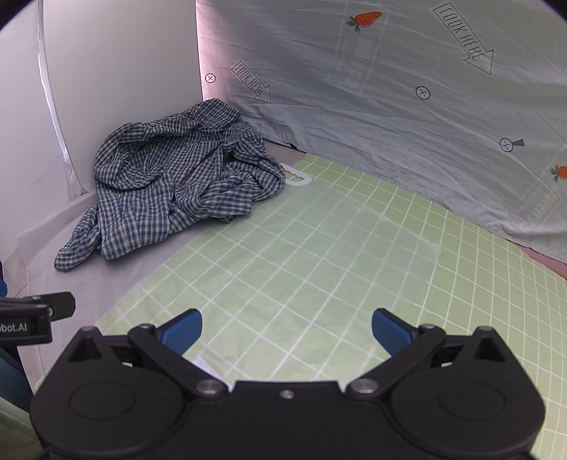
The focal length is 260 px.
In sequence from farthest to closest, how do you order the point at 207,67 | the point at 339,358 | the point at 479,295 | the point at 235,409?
the point at 207,67, the point at 479,295, the point at 339,358, the point at 235,409

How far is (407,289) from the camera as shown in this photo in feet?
1.033

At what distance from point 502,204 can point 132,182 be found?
709 millimetres

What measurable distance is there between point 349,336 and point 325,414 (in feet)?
0.783

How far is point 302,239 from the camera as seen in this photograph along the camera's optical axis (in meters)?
0.378

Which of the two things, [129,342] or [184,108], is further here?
[184,108]

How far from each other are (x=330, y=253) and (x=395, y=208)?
0.177m

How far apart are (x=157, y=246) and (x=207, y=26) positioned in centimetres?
57.2

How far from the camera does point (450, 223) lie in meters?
0.418

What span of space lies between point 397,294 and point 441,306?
0.210 feet

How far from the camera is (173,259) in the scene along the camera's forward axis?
13.41 inches

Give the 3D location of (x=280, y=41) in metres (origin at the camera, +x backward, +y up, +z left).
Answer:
(-0.426, 0.425, 0.018)

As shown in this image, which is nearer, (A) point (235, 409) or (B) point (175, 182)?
(A) point (235, 409)

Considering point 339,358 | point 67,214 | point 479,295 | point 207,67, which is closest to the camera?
point 339,358

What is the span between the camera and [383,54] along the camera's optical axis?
0.349m

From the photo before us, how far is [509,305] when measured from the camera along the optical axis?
0.289m

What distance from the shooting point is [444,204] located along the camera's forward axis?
0.436m

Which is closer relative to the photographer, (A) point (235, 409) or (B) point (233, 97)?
(A) point (235, 409)

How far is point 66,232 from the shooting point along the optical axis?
375 millimetres

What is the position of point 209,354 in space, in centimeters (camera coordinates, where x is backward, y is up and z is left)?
(-24.9, -11.3, 8.2)

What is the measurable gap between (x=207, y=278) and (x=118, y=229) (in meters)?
0.158

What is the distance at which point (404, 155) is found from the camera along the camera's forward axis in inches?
17.71

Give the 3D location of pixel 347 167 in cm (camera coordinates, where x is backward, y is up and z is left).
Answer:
(-52.1, 16.2, -12.0)
